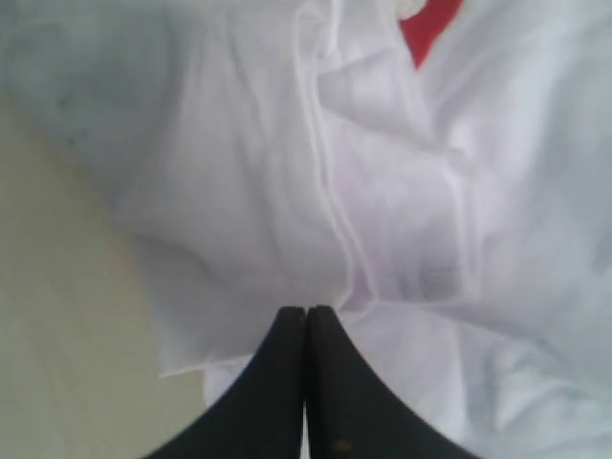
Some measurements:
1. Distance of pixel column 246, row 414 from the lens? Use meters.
0.071
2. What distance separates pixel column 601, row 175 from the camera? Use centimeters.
13.2
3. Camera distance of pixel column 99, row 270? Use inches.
8.7
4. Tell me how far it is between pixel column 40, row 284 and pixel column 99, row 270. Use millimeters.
41
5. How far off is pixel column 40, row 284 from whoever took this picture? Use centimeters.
23.7
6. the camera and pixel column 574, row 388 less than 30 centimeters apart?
Yes
